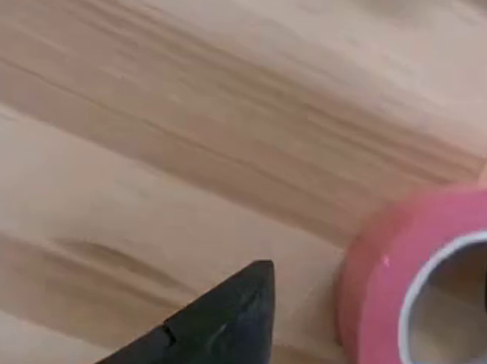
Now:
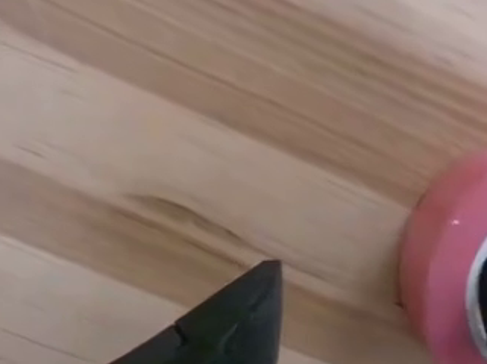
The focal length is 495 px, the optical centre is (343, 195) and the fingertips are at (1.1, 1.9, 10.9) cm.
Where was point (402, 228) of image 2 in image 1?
[338, 268]
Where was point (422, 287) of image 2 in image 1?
[357, 325]
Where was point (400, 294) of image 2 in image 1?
[339, 332]
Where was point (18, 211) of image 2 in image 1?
out of view
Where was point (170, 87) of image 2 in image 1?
[105, 133]
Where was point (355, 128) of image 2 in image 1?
[291, 172]
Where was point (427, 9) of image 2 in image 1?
[360, 61]
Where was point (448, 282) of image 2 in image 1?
[381, 320]
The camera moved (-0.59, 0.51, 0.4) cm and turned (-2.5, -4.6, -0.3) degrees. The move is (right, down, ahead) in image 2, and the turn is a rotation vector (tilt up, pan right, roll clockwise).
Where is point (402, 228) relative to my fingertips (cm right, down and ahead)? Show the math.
Same point in image 1: (338, 268)
Lens distortion: small
Without the rotation = (338, 268) rotated by (2.5, 4.6, 0.3) degrees = (377, 246)
Disparity in x = 377 - 402 = -25 px
Pixels from centre = 377 - 343 = 34 px
Depth = (focal length · move right - pixels from centre · move ahead) / disparity = (495 · (-0.59) - 34 · 0.4) / (-25) = (-292.05 - 13.6) / (-25) = -305.65 / (-25) = 12.2 cm
Right of the camera = (x - centre x) · depth / focal length = (402 - 343) · 12.2 / 495 = 1.5 cm
Down from the camera = (y - centre y) · depth / focal length = (228 - 195) · 12.2 / 495 = 0.8 cm
From the fingertips = (right, down, depth) - fingertips = (1.5, 0.8, 12.2) - (1.1, 1.9, 10.9) = (0.4, -1.1, 1.3) cm
Would closing now pinch that exact spot? no
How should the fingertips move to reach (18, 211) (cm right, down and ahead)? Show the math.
Same point in image 1: out of view, so can't triangulate
Estimated depth ≈ 11.2 cm
Right of the camera = (x - centre x) · depth / focal length = (18 - 343) · 11.2 / 495 = -7.4 cm
Down from the camera = (y - centre y) · depth / focal length = (211 - 195) · 11.2 / 495 = 0.4 cm
From the fingertips = (right, down, depth) - fingertips = (-7.4, 0.4, 11.2) - (1.1, 1.9, 10.9) = (-8.5, -1.5, 0.3) cm
Would closing now pinch that exact spot? no
